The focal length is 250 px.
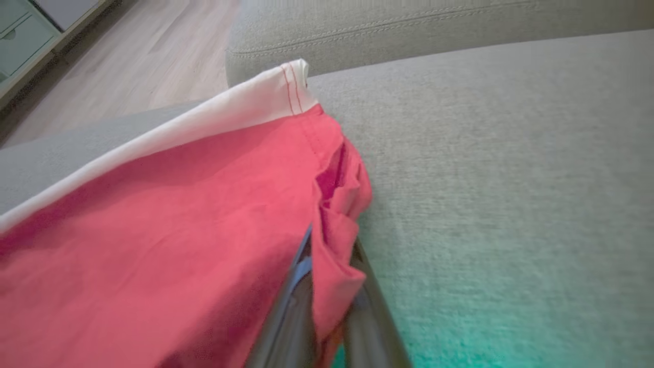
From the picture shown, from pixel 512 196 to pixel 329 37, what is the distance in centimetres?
29.4

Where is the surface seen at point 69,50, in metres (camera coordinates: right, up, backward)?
(-1.882, 1.125, -1.723)

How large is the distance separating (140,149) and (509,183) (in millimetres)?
179

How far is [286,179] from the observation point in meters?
0.125

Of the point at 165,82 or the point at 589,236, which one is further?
the point at 165,82

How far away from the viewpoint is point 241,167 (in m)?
0.142

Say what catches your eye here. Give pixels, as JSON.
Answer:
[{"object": "garment", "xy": [164, 229]}]

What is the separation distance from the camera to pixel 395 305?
86 mm

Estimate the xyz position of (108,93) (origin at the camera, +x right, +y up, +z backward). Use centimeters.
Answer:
(-112.7, 57.3, -125.7)

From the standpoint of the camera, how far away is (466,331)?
7.9cm

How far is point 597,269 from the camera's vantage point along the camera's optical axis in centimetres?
7.8

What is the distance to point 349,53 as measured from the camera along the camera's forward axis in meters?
0.304

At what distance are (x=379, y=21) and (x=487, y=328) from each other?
0.325 metres

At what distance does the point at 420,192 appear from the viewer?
0.108 m

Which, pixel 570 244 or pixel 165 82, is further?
pixel 165 82

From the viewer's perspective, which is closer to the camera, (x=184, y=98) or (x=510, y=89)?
(x=510, y=89)

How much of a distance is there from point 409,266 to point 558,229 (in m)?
0.054

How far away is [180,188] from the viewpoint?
139 mm
